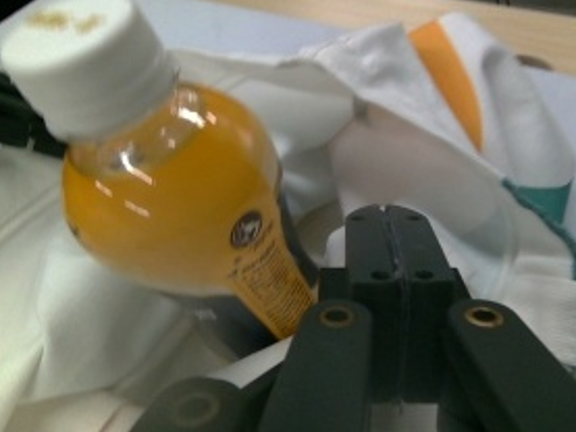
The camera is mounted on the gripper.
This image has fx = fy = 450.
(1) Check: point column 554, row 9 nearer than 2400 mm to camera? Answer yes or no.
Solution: Yes
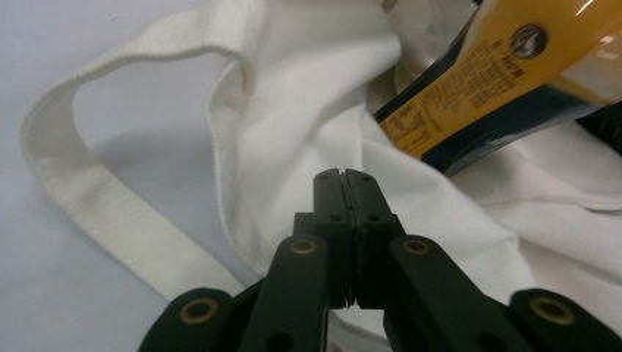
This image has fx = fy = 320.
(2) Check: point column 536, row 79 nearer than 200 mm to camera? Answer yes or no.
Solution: Yes
